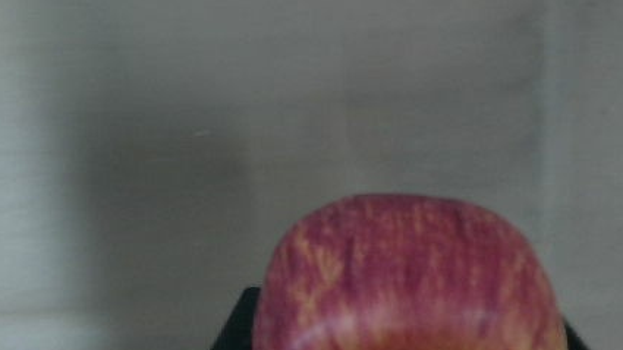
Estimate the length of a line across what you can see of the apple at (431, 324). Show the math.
Real size ≈ 5.4 cm
Endpoints: (254, 324), (563, 324)
Size in pixels = 563 - 254 = 309 px
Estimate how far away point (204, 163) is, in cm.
19.2
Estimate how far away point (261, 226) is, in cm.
19.5
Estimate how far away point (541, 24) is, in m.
0.188
